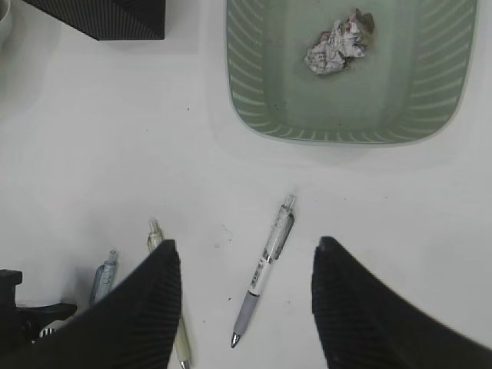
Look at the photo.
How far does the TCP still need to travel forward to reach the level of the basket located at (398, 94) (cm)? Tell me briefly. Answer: 21 centimetres in the pointing direction.
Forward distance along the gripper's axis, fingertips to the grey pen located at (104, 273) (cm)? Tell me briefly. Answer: Looks like 20 centimetres.
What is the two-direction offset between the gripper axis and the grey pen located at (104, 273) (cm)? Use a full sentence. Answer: 13 centimetres to the left and 17 centimetres down should do it.
